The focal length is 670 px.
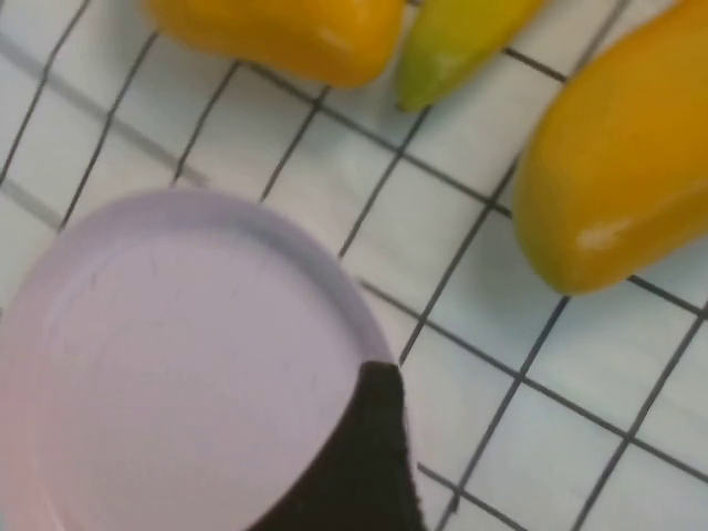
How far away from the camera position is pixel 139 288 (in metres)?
0.28

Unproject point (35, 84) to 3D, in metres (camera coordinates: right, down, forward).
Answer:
(-0.141, -0.085, 0.303)

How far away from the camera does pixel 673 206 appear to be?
188 mm

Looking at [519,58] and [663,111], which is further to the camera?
[519,58]

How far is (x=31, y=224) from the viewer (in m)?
0.30

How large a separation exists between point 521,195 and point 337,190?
7.5 centimetres

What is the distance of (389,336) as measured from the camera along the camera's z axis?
0.25 metres

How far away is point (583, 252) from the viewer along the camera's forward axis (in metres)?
0.20

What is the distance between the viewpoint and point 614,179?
18.9 centimetres

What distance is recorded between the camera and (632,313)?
8.74 inches

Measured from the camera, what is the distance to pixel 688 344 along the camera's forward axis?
0.710 ft

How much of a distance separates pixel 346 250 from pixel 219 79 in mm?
90

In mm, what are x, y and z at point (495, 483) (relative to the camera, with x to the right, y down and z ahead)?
(51, 74, 237)

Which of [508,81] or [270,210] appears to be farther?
[270,210]

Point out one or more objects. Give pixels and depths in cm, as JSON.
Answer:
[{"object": "pink plate", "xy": [167, 366], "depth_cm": 27.6}]

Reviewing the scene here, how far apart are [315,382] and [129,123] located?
5.37 inches

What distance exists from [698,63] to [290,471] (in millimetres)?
194

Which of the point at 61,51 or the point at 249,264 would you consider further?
the point at 61,51
